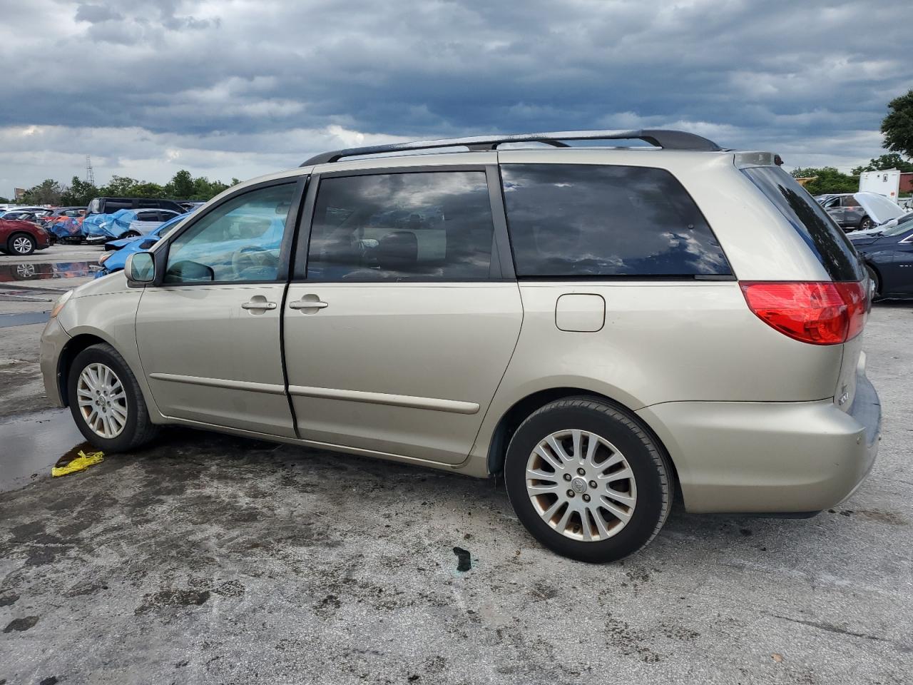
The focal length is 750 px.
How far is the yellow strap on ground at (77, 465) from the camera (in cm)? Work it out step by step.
Opposite edges: (52, 476), (101, 451)
Real span ≈ 33.9 cm
Span in pixels = √((101 - 52)² + (476 - 451)²) = 55 px
Distance from the camera = focal length · real span / span in pixels = 750 · 33.9 / 55 = 462.3 cm
